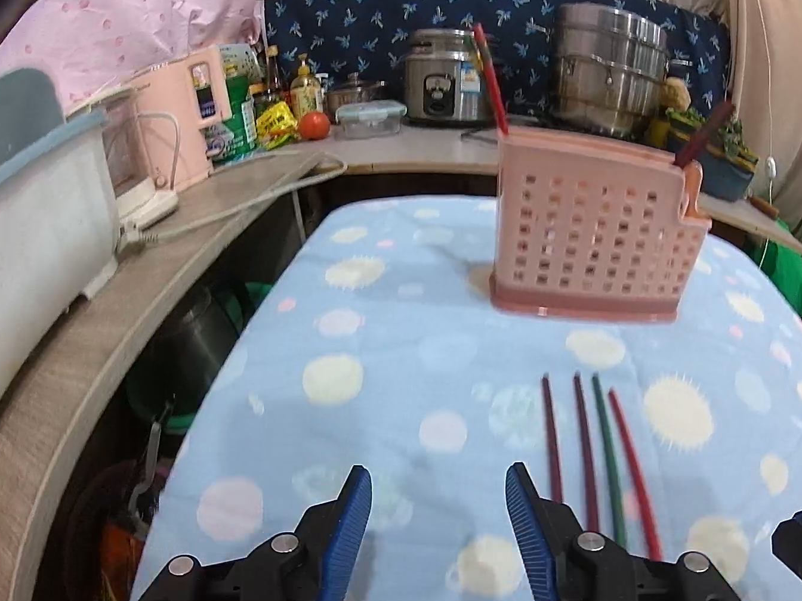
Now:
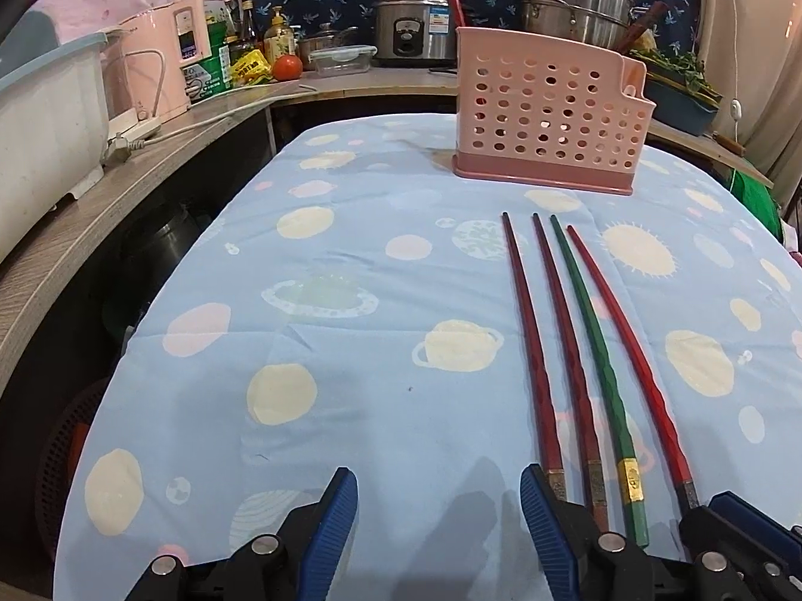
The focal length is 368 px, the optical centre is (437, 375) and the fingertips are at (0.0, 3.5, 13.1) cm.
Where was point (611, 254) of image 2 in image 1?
[650, 425]
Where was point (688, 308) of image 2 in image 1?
[718, 483]
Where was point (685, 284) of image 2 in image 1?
[719, 450]
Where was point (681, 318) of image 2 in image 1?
[709, 500]
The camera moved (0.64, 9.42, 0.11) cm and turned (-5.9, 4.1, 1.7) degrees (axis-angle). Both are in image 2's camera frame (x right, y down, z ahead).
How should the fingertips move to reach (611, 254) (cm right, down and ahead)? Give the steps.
Same point in image 1: (650, 425)
Lens distortion: too large to triangulate
Depth ~ 23.3 cm
Right of the camera ~ 12.5 cm
Down from the camera ~ -8.8 cm
Offset = (right, down, depth) - fingertips = (12.5, -8.8, 23.3) - (0.0, 3.5, 13.1) = (12.5, -12.3, 10.2) cm
If I closed now, would that point be between the fingertips? no
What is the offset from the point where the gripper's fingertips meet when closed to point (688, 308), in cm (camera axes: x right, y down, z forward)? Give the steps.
Same point in image 1: (718, 483)
Lens distortion: too large to triangulate
Depth ~ 20.4 cm
Right of the camera ~ 17.1 cm
Down from the camera ~ -4.6 cm
Offset = (right, down, depth) - fingertips = (17.1, -4.6, 20.4) - (0.0, 3.5, 13.1) = (17.1, -8.1, 7.3) cm
If I closed now, would that point be between the fingertips? no
